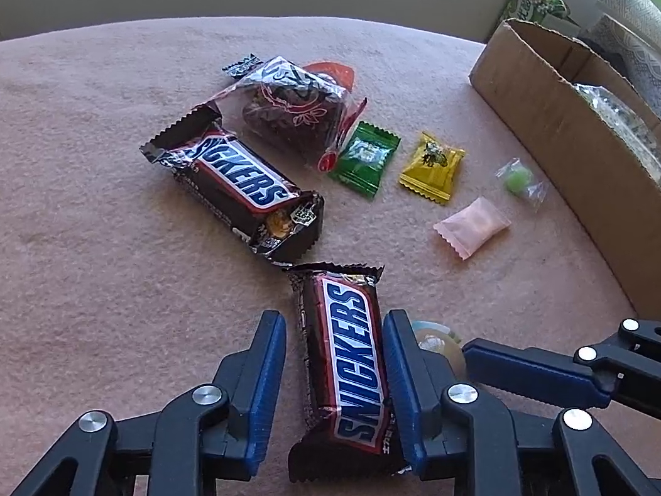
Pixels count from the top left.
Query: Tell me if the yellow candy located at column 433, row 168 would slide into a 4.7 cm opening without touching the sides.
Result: yes
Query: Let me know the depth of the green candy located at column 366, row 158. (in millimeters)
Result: The green candy located at column 366, row 158 sits about 188 mm away.
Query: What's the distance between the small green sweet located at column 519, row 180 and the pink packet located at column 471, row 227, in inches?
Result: About 2.2 in apart.
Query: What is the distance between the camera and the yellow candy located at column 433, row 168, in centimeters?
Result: It's 19.5 cm away.
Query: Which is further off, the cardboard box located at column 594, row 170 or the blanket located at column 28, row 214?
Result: The cardboard box is the more distant one.
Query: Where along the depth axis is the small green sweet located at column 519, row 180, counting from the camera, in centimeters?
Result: 20.6 cm, roughly.
